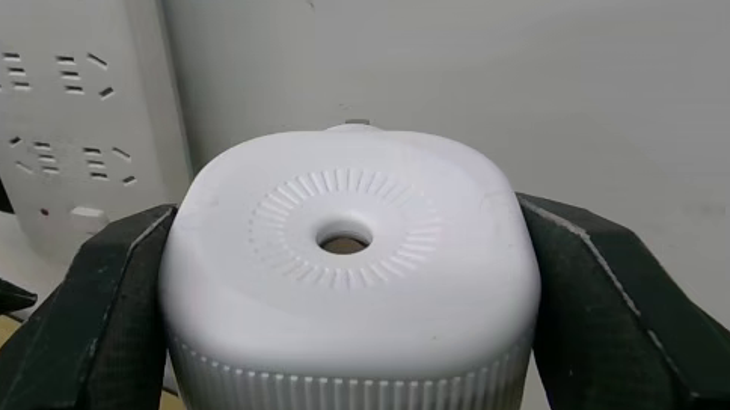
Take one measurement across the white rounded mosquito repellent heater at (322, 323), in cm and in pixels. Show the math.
Physical size ≈ 4.8 cm
Opposite edges: (166, 323), (533, 323)
Size in pixels = 533 - 166 = 367 px
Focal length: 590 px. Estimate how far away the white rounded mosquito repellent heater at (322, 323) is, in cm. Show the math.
Depth = focal length · physical size / size in pixels = 590 · 4.8 / 367 = 7.7 cm
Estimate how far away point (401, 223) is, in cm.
9.1
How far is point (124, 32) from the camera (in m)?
0.19
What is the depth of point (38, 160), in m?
0.24
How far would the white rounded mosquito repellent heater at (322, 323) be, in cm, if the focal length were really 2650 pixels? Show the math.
Depth = focal length · physical size / size in pixels = 2650 · 4.8 / 367 = 34.7 cm
